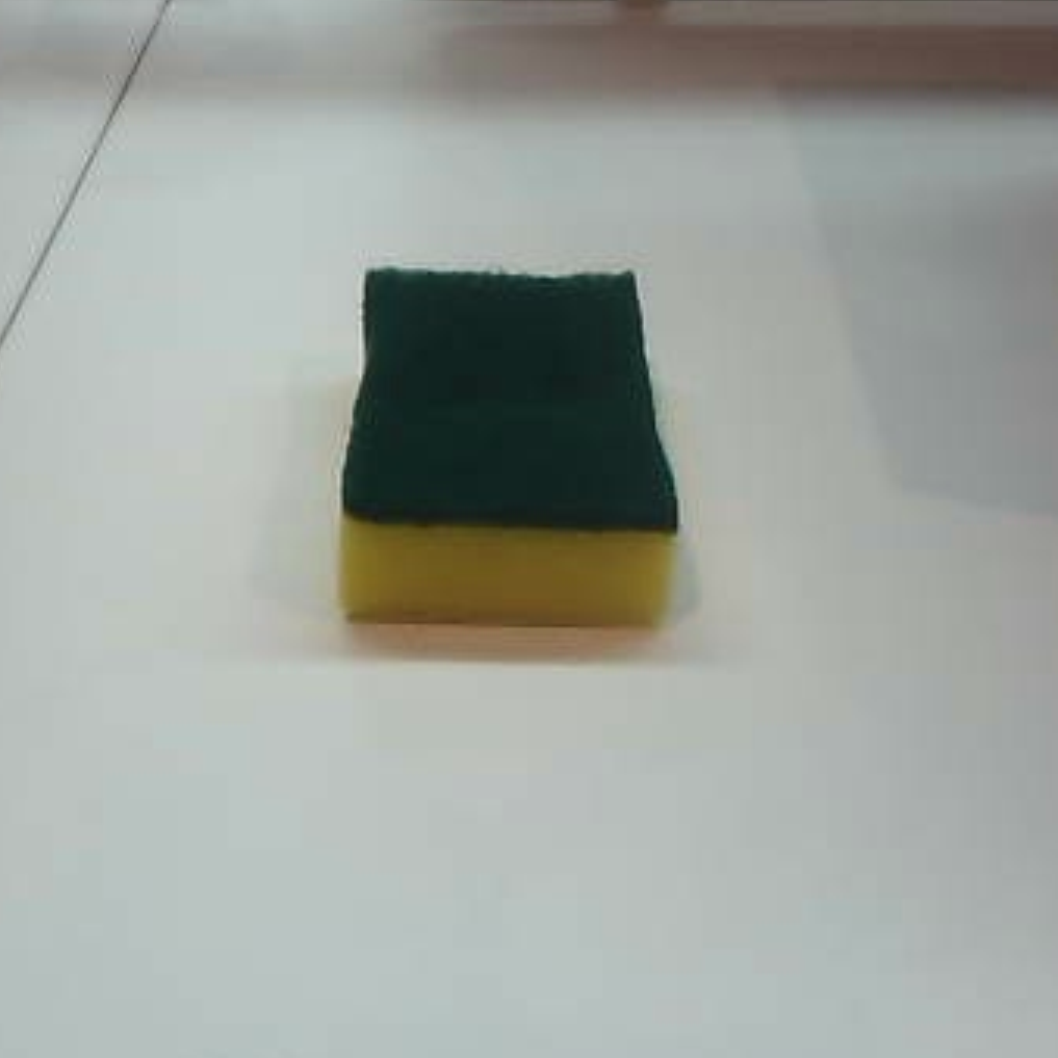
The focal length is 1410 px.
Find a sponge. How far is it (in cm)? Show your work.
Position in the image: (510, 497)
Endpoints: (352, 444), (664, 452)
Size in the image = sqrt((664 - 352)^2 + (452 - 444)^2) = 312 px
Actual size ≈ 6.7 cm
Distance from the camera = focal length * actual size / size in the image = 1410 * 6.7 / 312 = 30.3 cm
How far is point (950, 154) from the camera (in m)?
0.479
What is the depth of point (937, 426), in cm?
35.7
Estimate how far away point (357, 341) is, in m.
0.398
